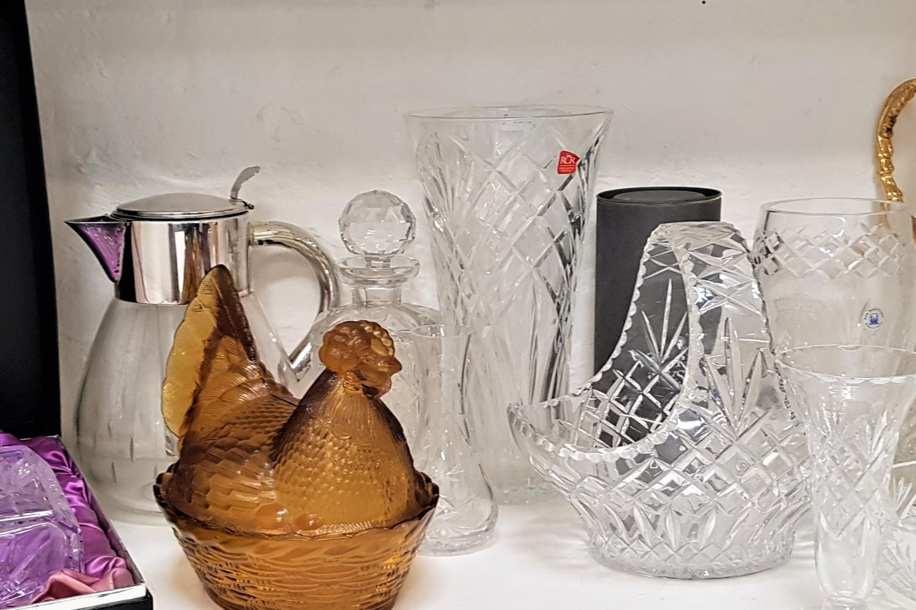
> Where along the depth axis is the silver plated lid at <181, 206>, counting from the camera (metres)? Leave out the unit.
1.19
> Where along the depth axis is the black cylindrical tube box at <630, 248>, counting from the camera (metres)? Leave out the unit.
1.21
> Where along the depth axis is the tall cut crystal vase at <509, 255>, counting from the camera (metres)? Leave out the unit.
1.22
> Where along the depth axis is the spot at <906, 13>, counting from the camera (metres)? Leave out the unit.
1.29
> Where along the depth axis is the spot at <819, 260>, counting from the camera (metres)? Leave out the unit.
1.21
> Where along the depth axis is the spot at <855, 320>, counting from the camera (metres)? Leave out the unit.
1.22
